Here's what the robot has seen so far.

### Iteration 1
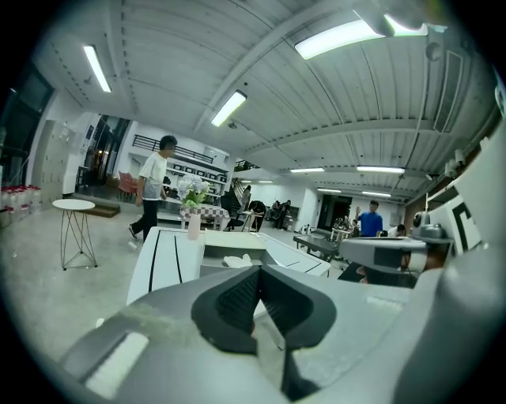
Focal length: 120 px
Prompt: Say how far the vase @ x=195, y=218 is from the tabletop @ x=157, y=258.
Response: 0.25 metres.


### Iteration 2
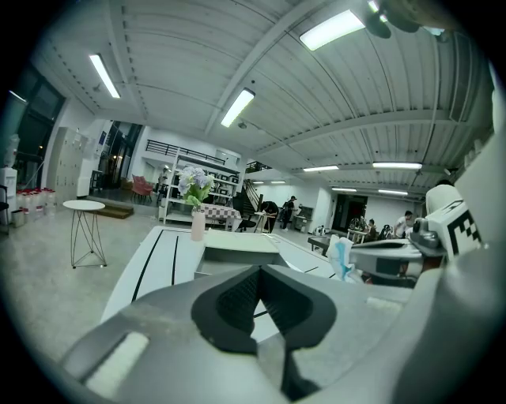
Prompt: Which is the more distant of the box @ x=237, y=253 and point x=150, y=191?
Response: Point x=150, y=191.

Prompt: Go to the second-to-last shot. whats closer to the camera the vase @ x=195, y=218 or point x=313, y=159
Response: The vase @ x=195, y=218.

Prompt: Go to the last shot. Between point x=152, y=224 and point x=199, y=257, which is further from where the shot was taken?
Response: Point x=152, y=224.

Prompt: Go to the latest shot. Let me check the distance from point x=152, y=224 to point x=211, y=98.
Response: 3.00 metres.

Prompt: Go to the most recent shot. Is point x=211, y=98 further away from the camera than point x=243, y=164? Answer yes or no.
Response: No.

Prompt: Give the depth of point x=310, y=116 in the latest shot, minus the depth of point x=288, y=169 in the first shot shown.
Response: -2.70 metres.

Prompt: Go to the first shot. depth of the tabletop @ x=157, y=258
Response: 0.29 metres.

